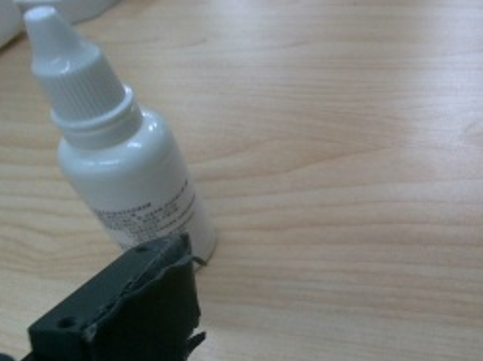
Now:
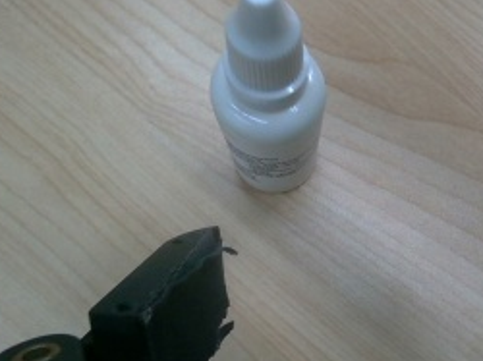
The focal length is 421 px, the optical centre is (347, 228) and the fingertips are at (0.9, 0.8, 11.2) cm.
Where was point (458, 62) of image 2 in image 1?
[311, 122]
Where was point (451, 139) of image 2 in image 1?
[333, 169]
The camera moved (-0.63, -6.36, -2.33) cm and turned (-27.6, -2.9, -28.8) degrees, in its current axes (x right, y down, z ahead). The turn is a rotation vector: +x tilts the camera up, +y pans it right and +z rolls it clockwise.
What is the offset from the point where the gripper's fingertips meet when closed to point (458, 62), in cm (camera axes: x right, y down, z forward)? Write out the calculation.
In image 1: (311, 122)
Lens distortion: small
Corrected for the turn = (311, 122) rotated by (27.6, 2.9, 28.8) degrees = (458, -137)
Disparity in y = -137 − 62 = -199 px
Pixels from centre = -137 − 228 = -365 px
Depth = (focal length × move down − pixels from centre × move ahead) ÷ disparity = (421 × (-6.36) − (-365) × (-2.33)) ÷ (-199) = (-2677.56 − 850.45) ÷ (-199) = -3528.01 ÷ (-199) = 17.7 cm
Right of the camera = (x − centre x) × depth ÷ focal length = (458 − 347) × 17.7 ÷ 421 = 4.7 cm
Down from the camera = (y − centre y) × depth ÷ focal length = (62 − 228) × 17.7 ÷ 421 = -7.0 cm
From the fingertips = (right, down, depth) − fingertips = (4.7, -7.0, 17.7) − (0.9, 0.8, 11.2) = (3.8, -7.8, 6.5) cm
Between the fingers? no
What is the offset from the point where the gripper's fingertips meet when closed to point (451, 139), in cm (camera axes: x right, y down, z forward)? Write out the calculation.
In image 1: (333, 169)
Lens distortion: small
Corrected for the turn = (333, 169) rotated by (27.6, 2.9, 28.8) degrees = (448, -56)
Disparity in y = -56 − 139 = -195 px
Pixels from centre = -56 − 228 = -284 px
Depth = (focal length × move down − pixels from centre × move ahead) ÷ disparity = (421 × (-6.36) − (-284) × (-2.33)) ÷ (-195) = (-2677.56 − 661.72) ÷ (-195) = -3339.28 ÷ (-195) = 17.1 cm
Right of the camera = (x − centre x) × depth ÷ focal length = (451 − 347) × 17.1 ÷ 421 = 4.2 cm
Down from the camera = (y − centre y) × depth ÷ focal length = (139 − 228) × 17.1 ÷ 421 = -3.6 cm
From the fingertips = (right, down, depth) − fingertips = (4.2, -3.6, 17.1) − (0.9, 0.8, 11.2) = (3.3, -4.4, 5.9) cm
Between the fingers? no
